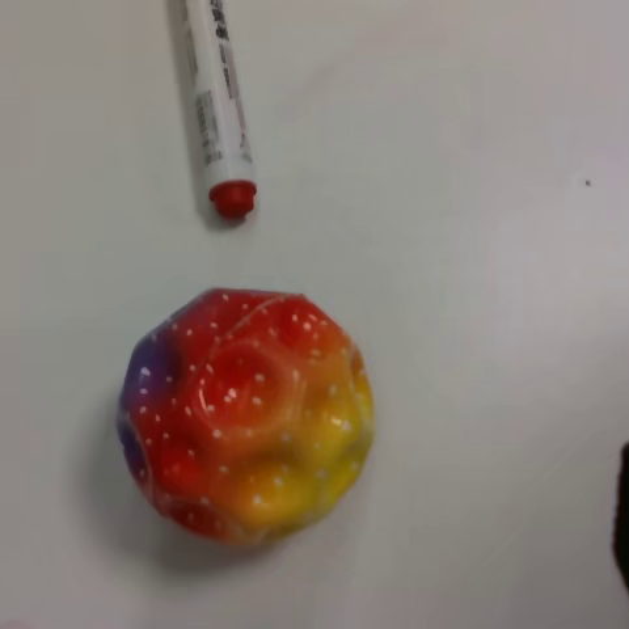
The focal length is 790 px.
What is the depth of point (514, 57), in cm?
27.4
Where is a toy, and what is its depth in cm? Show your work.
Location: (247, 419)
Edge pixels: (121, 406), (373, 429)
Apparent size = √((373 - 121)² + (429 - 406)²) = 253 px
Physical size ≈ 6.1 cm
Distance from the camera = focal length × physical size / apparent size = 790 × 6.1 / 253 = 19.0 cm
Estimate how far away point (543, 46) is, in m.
0.275
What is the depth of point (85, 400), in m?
0.235
